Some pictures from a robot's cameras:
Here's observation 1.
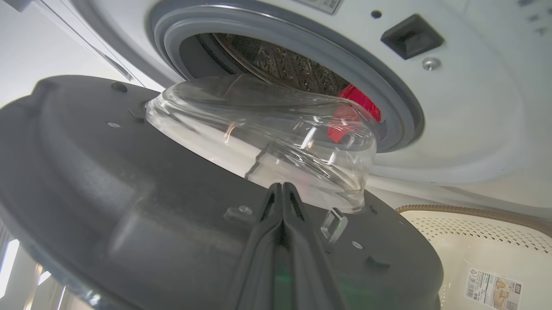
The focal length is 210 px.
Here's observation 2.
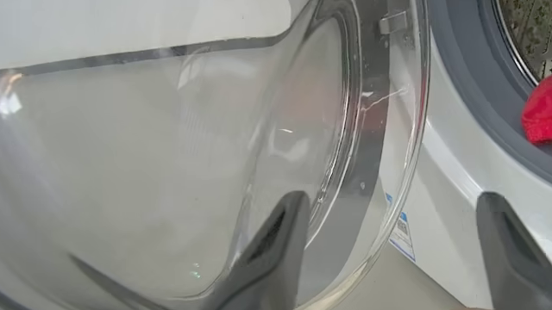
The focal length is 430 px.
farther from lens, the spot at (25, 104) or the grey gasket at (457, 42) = The grey gasket at (457, 42)
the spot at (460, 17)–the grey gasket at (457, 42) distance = 23 mm
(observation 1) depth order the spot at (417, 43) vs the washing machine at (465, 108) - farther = The washing machine at (465, 108)
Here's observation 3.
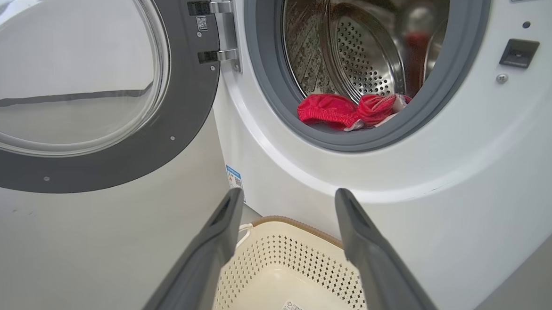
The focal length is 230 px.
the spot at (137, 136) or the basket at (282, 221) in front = The spot at (137, 136)
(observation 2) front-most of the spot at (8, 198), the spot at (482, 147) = The spot at (8, 198)
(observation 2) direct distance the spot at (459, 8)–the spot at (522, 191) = 178 mm
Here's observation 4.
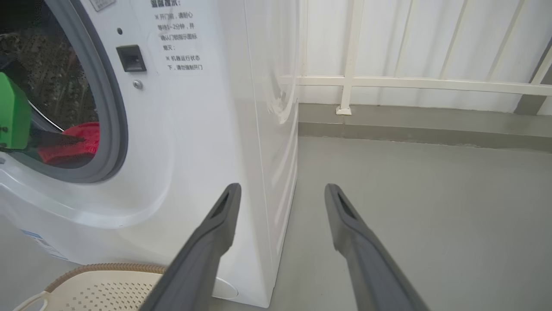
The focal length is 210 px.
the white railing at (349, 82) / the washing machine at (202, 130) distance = 817 mm
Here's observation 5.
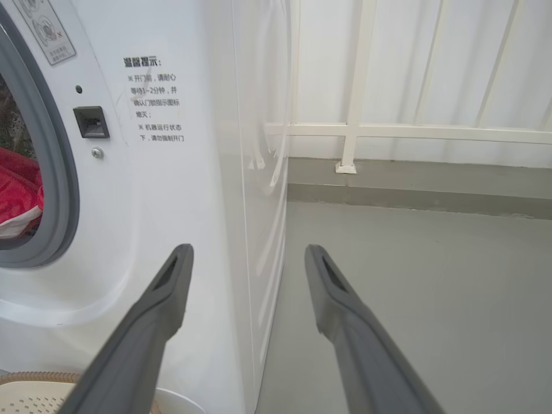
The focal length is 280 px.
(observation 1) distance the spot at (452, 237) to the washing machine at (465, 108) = 366 mm
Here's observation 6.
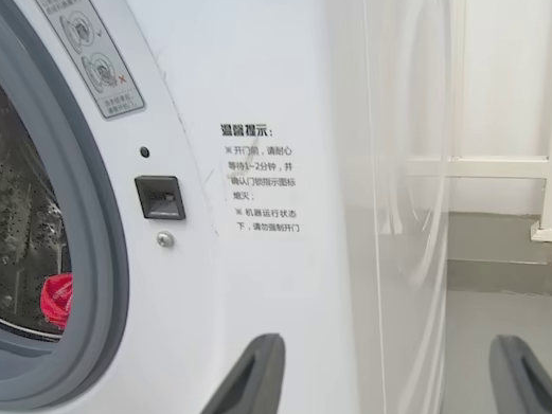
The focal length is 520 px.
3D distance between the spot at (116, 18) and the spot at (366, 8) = 100 mm
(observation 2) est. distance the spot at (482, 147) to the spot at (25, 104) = 351 mm
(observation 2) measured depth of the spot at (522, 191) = 354 mm
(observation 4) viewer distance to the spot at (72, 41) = 170 mm
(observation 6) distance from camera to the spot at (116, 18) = 228 mm
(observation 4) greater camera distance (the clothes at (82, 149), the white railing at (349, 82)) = The white railing
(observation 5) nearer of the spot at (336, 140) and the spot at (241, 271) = The spot at (241, 271)
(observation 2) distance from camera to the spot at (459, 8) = 345 mm
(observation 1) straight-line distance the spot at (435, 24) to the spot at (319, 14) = 52 mm
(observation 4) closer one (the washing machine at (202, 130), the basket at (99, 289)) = The washing machine
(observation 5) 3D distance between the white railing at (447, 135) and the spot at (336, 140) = 318 mm
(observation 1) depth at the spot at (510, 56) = 80 mm
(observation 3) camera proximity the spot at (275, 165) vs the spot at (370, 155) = The spot at (370, 155)
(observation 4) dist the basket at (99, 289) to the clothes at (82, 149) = 252 mm
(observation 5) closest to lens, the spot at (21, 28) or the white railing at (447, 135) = The spot at (21, 28)
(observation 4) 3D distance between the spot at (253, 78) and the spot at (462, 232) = 630 mm
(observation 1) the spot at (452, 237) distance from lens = 371 mm
